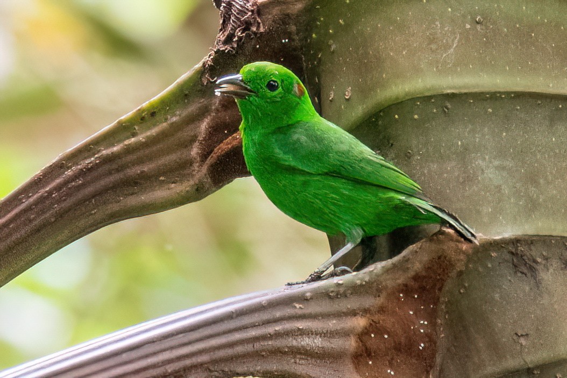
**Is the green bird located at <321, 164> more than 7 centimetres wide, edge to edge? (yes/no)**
No

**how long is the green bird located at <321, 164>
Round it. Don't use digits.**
Twelve centimetres

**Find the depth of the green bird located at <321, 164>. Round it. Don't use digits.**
Forty-two centimetres

